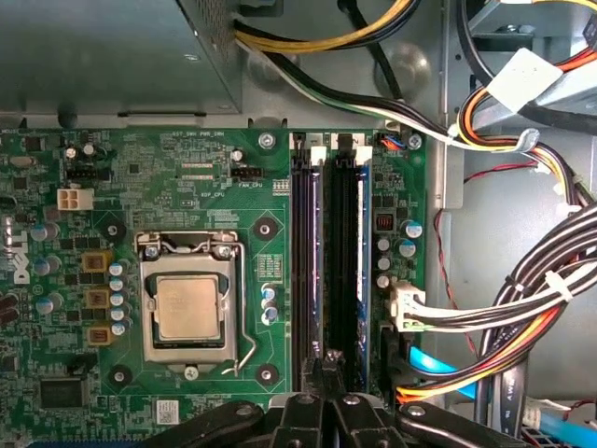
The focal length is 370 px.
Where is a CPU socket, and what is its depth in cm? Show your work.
Pixel: (191, 309)
Endpoints: (190, 231), (190, 364)
Apparent size = 364 − 231 = 133 px
Physical size ≈ 6.7 cm
Distance = focal length × physical size ÷ apparent size = 370 × 6.7 ÷ 133 = 18.6 cm
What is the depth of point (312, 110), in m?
0.191
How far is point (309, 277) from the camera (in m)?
0.181
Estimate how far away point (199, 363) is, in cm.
18.6
